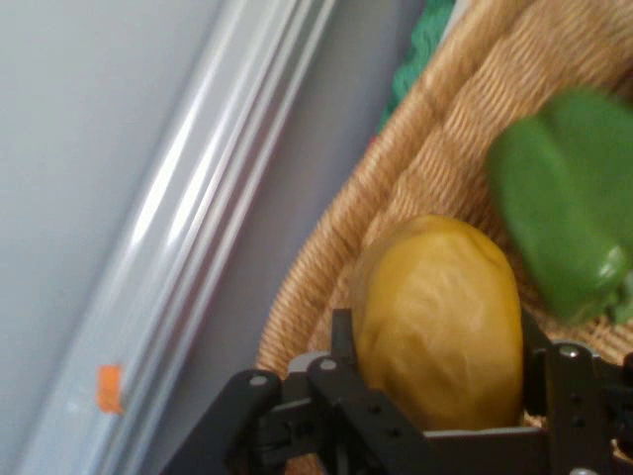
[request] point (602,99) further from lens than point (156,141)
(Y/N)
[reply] N
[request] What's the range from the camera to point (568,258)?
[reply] Point (568,258) sits about 21.3 centimetres away.
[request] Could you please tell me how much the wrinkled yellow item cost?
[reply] I'm sorry, but I can't tell its price from the photo.
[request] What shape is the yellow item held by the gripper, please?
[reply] It has a rounded, oval shape.
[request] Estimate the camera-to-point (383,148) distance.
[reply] I'd say 24.8 centimetres.
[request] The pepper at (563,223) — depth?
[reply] The pepper at (563,223) sits about 21.7 centimetres away.
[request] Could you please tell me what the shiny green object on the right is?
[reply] It appears to be a green bell pepper.
